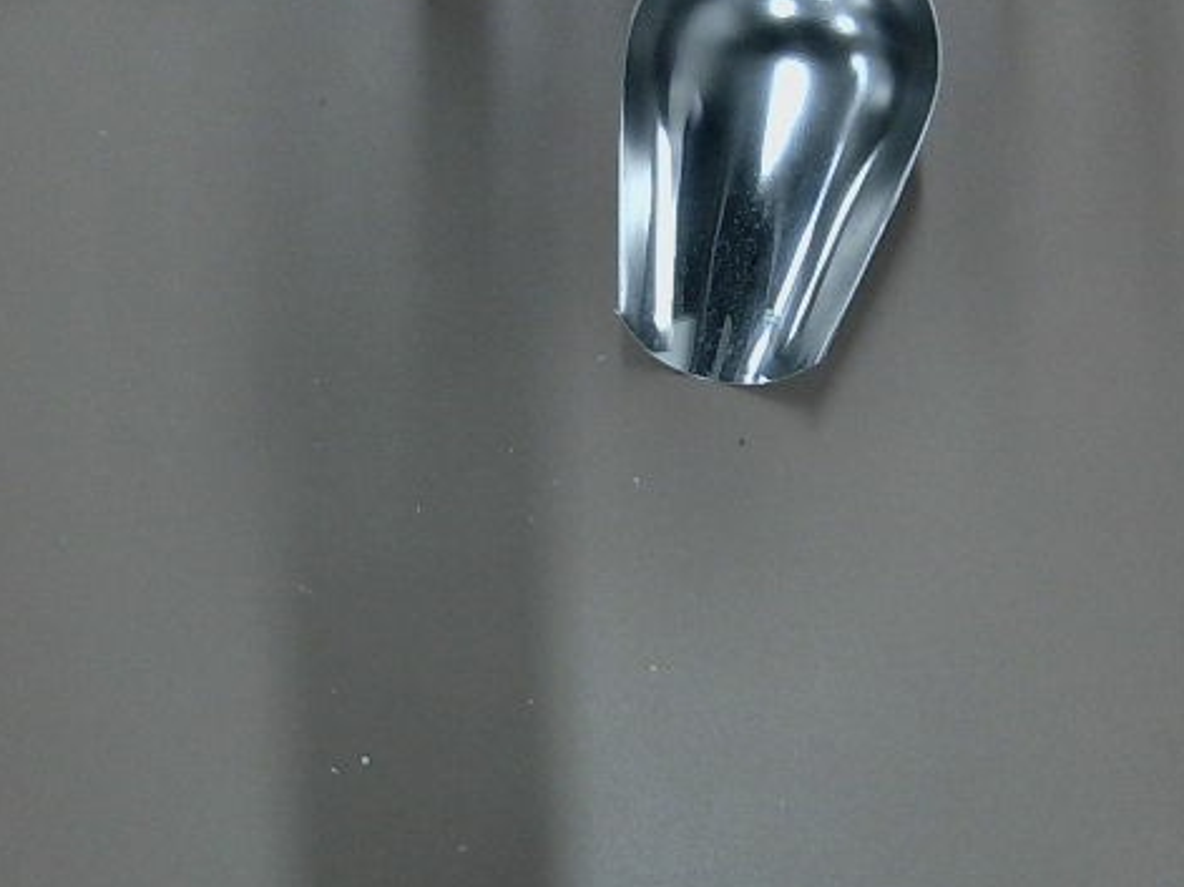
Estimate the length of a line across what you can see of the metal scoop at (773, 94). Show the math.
Physical size ≈ 9.5 cm
Endpoints: (627, 83), (930, 106)
Size in the image = sqrt((930 - 627)^2 + (106 - 83)^2) = 304 px
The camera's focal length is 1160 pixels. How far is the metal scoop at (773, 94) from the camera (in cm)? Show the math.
Depth = focal length * physical size / size in the image = 1160 * 9.5 / 304 = 36.2 cm
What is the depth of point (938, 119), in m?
0.40
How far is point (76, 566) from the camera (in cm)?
40.1
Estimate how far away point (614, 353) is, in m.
0.40
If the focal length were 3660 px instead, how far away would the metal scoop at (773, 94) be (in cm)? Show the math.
Depth = focal length * physical size / size in the image = 3660 * 9.5 / 304 = 114.4 cm
